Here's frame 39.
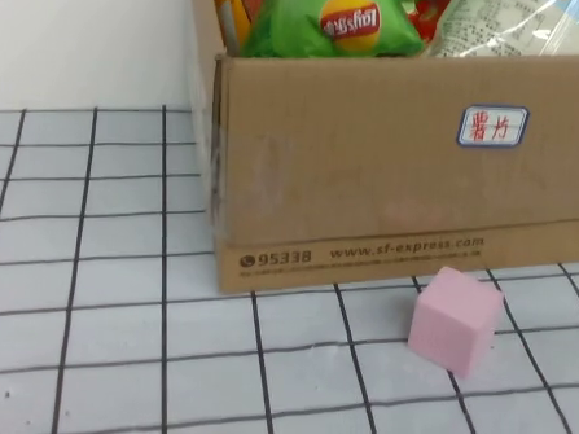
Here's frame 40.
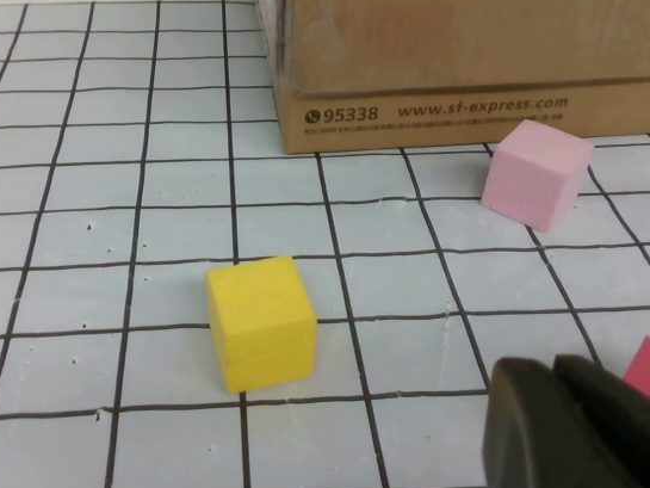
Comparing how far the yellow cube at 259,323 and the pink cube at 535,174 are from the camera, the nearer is the yellow cube.
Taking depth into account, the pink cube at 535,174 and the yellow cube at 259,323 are 16.5 centimetres apart.
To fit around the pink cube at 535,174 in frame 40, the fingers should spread 4.7 centimetres.
